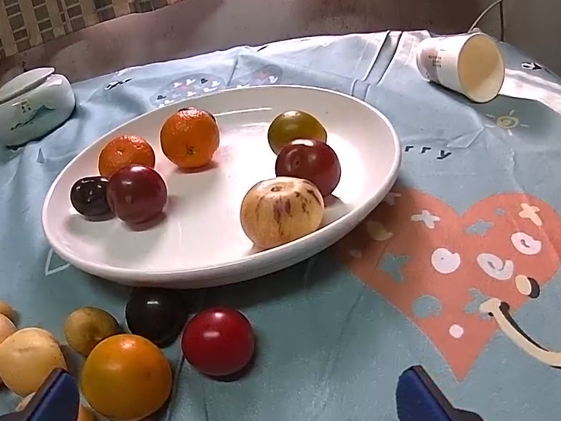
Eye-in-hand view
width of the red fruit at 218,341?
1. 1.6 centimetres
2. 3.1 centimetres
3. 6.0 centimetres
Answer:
2
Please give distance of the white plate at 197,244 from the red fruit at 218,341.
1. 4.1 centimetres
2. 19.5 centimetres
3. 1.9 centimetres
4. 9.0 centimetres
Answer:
4
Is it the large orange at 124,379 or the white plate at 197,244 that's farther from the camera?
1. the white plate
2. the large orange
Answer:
1
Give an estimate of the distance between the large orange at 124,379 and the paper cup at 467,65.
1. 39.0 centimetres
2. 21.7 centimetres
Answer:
1
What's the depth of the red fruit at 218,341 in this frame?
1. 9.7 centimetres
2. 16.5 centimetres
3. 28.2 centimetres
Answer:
2
